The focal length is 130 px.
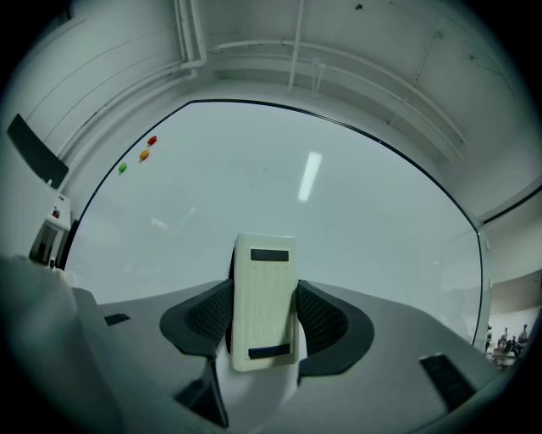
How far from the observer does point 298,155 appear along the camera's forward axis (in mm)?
190

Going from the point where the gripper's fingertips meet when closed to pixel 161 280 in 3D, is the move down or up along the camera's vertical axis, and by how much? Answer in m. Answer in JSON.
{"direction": "down", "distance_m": 0.022}

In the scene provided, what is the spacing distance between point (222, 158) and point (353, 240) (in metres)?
0.220

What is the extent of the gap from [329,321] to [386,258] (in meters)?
0.135

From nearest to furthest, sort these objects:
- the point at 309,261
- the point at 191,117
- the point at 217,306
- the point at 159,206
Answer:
the point at 217,306
the point at 309,261
the point at 159,206
the point at 191,117

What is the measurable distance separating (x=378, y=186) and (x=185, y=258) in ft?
0.956

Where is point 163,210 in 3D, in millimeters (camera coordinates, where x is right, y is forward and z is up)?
(-151, 152, 9)

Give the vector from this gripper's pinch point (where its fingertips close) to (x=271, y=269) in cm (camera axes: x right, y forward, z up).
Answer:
(0.8, -1.2, 1.3)

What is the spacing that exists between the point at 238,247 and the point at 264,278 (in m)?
0.031

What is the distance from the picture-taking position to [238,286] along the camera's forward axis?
8.6 cm

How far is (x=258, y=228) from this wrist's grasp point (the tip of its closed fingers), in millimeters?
54

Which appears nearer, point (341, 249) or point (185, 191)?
point (341, 249)

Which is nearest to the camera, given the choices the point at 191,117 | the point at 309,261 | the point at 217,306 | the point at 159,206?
the point at 217,306

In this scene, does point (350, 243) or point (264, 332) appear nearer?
point (264, 332)

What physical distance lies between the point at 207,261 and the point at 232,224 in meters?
0.050

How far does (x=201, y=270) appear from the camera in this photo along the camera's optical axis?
0.122 m

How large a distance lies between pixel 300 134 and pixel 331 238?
0.198 meters

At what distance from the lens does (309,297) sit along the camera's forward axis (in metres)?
0.075

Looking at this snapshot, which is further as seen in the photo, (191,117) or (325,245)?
(191,117)

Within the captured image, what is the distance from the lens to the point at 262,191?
6.35 inches

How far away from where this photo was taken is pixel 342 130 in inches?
9.03

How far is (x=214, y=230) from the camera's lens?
14.1cm

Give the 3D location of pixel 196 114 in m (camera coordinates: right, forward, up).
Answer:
(-0.209, 0.275, 0.289)

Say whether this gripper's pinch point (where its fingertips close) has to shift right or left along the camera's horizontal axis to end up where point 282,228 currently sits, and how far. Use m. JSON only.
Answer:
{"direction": "right", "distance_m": 0.021}

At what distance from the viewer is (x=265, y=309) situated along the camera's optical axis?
8.1 cm

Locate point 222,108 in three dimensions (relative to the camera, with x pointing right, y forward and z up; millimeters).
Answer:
(-131, 277, 296)

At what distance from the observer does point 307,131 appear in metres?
0.219
